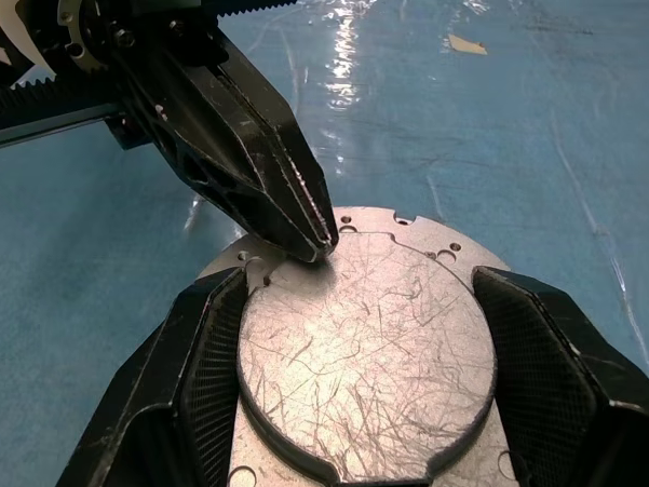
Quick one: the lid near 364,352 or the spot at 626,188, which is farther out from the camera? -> The spot at 626,188.
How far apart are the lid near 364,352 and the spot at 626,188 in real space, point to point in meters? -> 0.182 m.
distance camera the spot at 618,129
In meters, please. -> 0.226 m.
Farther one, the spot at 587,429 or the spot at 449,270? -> The spot at 449,270.
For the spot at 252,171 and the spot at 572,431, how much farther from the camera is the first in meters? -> 0.028 m.
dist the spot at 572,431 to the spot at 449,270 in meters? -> 0.046 m.
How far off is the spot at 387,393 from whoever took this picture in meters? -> 0.077 m.
